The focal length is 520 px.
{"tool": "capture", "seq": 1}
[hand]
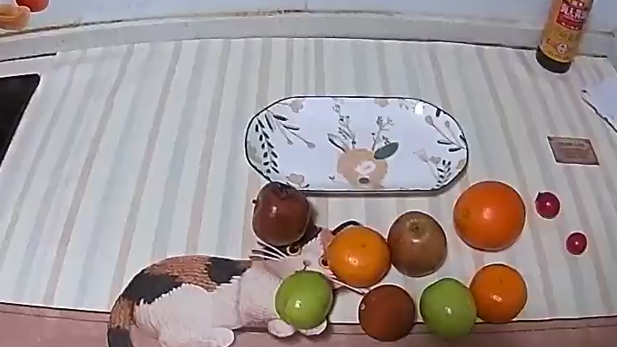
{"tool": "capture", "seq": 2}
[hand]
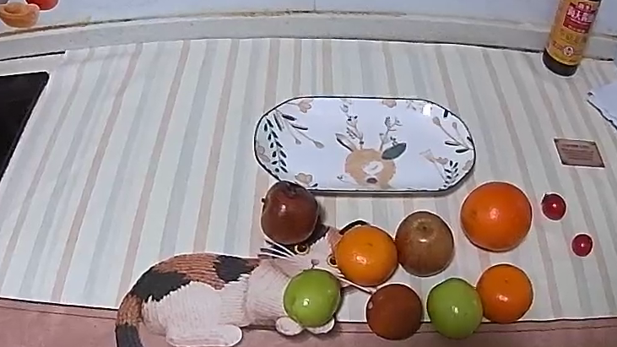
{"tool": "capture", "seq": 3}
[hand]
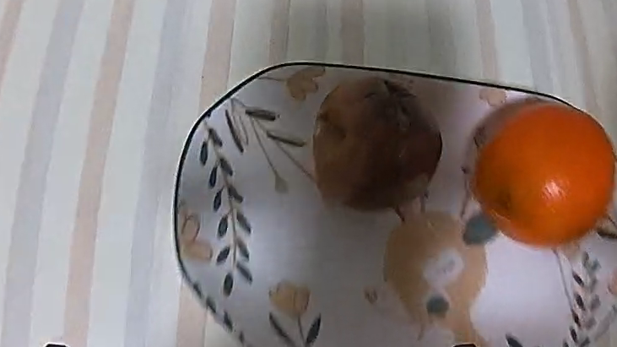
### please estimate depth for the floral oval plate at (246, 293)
The floral oval plate at (246, 293) sits about 26.4 cm away.

